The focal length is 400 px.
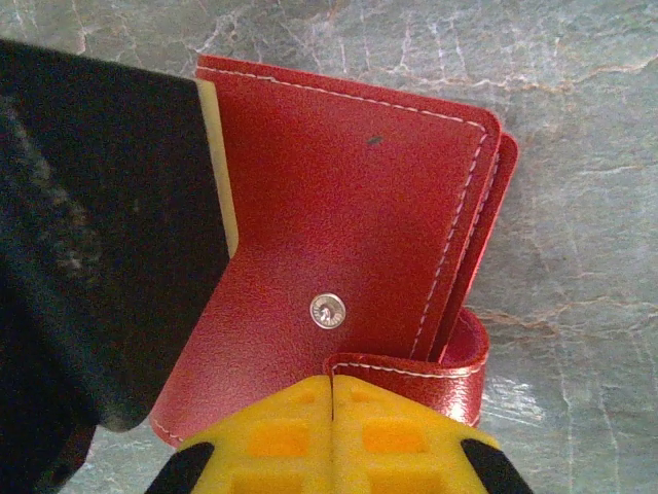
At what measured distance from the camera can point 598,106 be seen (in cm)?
8.3

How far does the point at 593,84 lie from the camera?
8.3 centimetres

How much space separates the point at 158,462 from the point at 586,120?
17.1 centimetres

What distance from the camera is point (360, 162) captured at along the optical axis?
94 mm

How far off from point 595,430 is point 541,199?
2.31 inches

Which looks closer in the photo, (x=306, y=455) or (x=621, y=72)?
(x=306, y=455)

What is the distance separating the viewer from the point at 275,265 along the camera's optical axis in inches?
4.02

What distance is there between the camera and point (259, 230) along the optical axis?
0.331 feet

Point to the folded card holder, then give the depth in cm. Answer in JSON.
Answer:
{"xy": [350, 206], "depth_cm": 9.6}

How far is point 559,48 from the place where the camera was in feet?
0.27

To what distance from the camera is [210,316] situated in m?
0.11

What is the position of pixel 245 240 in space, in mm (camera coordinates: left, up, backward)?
(22, 1, -103)

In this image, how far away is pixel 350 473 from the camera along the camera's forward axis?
55mm

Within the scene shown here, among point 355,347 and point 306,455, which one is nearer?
point 306,455

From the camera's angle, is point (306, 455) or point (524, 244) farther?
point (524, 244)

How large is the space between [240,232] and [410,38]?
6.1cm

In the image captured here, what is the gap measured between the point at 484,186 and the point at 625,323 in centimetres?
4.5

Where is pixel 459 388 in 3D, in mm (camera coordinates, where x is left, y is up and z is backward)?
(-29, -33, -92)
